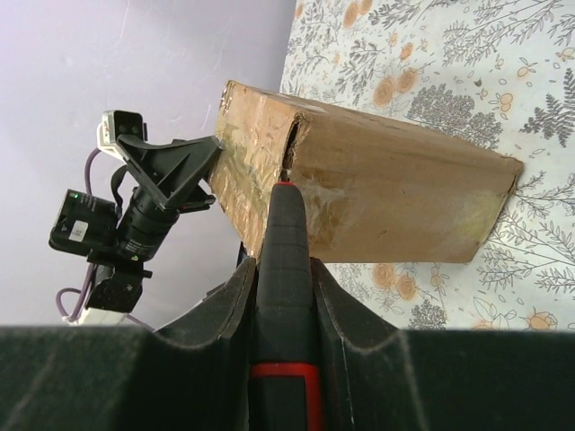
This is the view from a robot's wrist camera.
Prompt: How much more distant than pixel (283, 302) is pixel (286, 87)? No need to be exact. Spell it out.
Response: Sixty-six centimetres.

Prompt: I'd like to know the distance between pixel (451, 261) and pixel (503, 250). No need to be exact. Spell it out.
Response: Four centimetres.

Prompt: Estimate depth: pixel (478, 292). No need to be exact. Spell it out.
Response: Thirty-two centimetres.

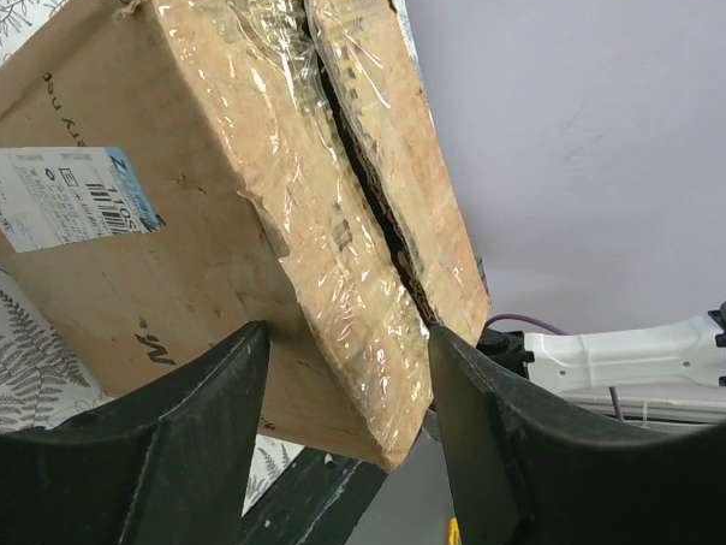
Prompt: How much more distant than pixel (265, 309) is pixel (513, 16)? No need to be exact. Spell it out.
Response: Fifty-six centimetres.

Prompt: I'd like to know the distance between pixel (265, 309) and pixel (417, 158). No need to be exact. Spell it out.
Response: Eight centimetres.

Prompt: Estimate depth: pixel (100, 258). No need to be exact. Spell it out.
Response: Eighteen centimetres.

